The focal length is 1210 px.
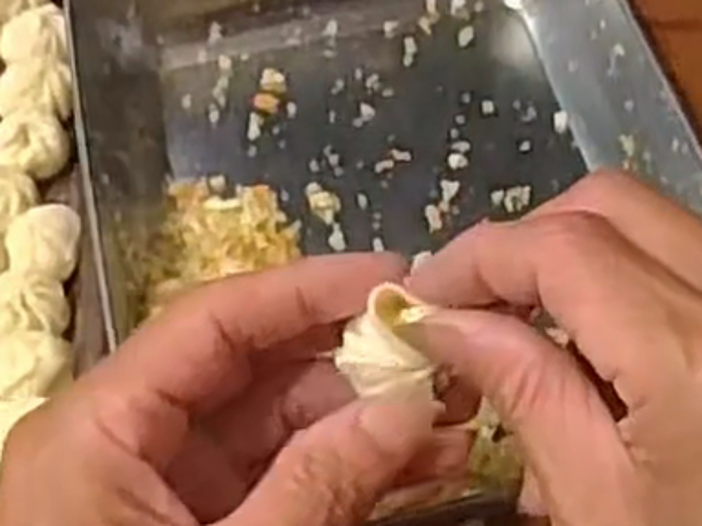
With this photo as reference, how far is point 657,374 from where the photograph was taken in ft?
0.718

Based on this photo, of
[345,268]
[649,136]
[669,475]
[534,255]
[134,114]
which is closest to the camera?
[669,475]

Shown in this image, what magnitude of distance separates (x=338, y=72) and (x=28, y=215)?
0.137 metres

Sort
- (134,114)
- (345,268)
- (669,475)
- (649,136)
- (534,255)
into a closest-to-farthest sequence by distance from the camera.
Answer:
(669,475) → (534,255) → (345,268) → (649,136) → (134,114)

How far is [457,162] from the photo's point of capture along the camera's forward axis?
45.6 centimetres

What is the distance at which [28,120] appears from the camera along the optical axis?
0.452 meters

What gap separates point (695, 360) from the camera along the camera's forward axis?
21.6 centimetres

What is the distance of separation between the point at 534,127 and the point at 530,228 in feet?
0.736

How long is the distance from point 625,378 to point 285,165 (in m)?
0.256

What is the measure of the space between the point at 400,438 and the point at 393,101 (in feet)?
0.756

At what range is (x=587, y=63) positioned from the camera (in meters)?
0.458

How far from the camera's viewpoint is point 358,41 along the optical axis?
49.6 cm

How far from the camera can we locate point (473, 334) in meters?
0.265

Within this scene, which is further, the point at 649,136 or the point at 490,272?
the point at 649,136

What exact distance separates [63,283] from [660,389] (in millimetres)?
253

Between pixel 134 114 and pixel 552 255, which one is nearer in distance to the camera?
pixel 552 255

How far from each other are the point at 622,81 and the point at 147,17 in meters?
0.184

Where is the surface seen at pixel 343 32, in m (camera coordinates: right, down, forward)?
(-0.002, -0.094, 0.499)

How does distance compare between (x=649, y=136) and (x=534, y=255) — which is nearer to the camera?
(x=534, y=255)

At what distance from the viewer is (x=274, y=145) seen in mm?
467

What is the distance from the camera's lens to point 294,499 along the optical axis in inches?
10.07

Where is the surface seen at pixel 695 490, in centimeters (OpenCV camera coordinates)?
(6.4, 4.2, 21.7)

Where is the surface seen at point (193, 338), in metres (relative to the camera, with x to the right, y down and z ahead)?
(-0.034, 0.016, 0.266)
